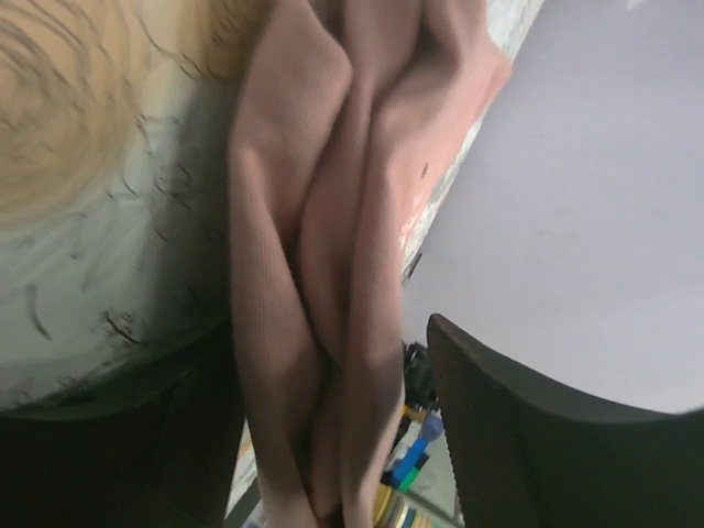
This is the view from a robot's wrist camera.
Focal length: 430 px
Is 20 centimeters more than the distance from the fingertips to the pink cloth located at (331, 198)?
yes
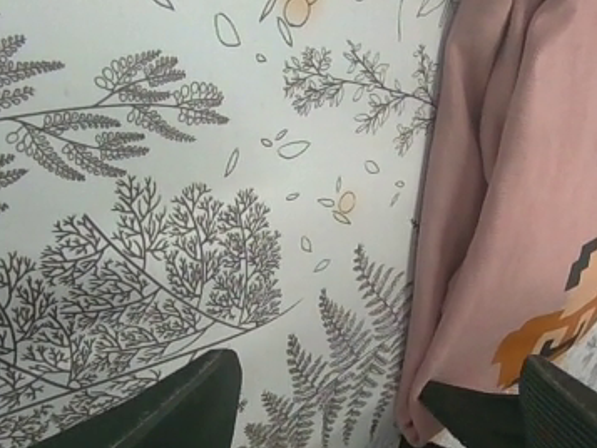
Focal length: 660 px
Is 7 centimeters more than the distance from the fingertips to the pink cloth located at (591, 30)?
no
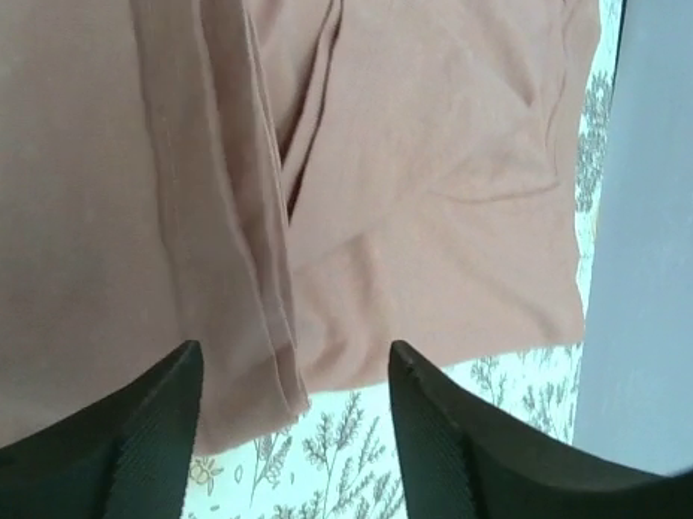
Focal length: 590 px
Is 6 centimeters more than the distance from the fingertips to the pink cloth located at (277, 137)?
no
